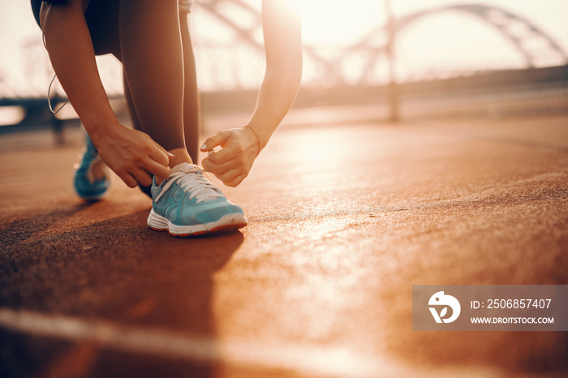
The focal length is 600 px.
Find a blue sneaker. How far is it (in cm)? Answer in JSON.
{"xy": [191, 204], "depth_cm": 102.9}
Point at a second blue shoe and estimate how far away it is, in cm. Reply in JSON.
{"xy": [92, 175], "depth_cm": 162.2}
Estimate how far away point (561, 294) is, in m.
0.711
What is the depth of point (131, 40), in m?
1.110
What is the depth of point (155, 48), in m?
1.117
